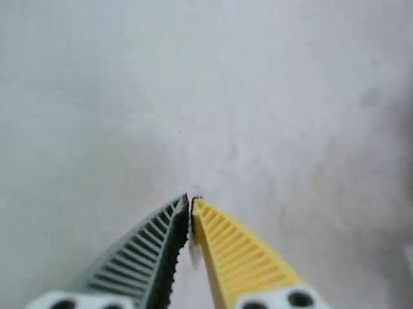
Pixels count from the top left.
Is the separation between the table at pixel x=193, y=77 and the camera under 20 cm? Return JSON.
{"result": false}
